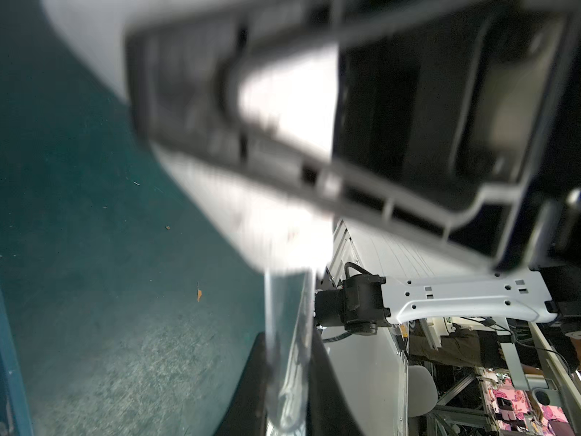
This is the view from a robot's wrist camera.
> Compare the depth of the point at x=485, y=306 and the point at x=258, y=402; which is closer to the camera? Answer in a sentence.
The nearer to the camera, of the point at x=485, y=306 and the point at x=258, y=402, is the point at x=258, y=402.
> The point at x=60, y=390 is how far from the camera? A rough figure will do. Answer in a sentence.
The point at x=60, y=390 has a depth from the camera of 19 cm.
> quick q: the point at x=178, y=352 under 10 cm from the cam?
no
